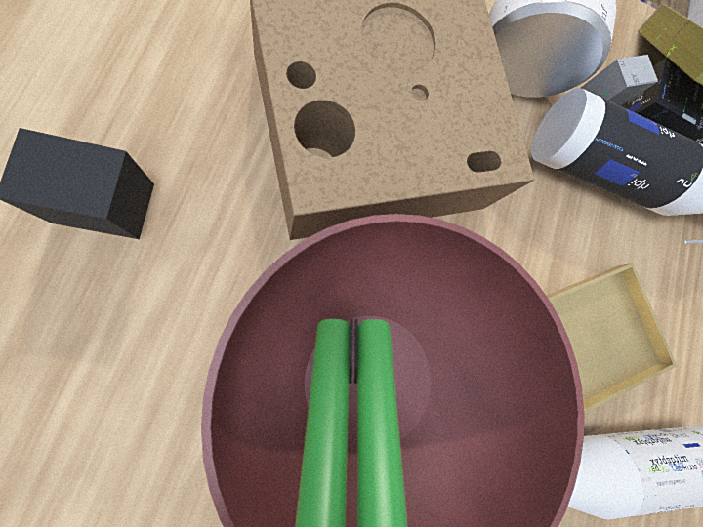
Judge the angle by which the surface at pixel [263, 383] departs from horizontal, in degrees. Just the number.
47
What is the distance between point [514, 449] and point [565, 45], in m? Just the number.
0.261
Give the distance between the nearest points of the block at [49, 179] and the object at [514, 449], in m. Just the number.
0.085
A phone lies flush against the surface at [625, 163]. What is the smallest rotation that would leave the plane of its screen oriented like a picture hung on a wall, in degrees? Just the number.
40
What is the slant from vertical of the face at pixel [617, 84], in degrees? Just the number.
0
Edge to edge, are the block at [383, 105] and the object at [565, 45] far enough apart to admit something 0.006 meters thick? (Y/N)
Y.
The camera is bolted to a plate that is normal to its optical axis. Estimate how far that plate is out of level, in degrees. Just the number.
15
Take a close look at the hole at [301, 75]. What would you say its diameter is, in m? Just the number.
0.017
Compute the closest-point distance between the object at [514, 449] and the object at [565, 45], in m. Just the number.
0.158
